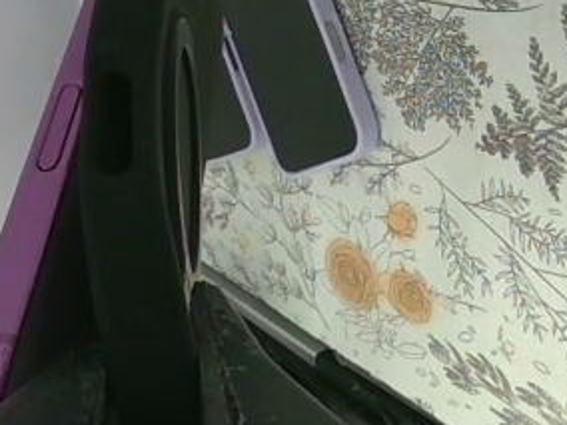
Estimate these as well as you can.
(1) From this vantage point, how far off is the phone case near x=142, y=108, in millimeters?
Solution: Roughly 114 mm.
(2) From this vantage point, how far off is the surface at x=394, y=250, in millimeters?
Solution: Roughly 424 mm.
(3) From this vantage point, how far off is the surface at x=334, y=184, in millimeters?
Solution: Roughly 445 mm.
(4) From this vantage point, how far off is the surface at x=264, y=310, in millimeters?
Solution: Roughly 539 mm.
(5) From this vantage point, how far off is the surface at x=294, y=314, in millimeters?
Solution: Roughly 514 mm.
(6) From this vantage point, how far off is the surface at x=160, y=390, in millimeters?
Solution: Roughly 110 mm.
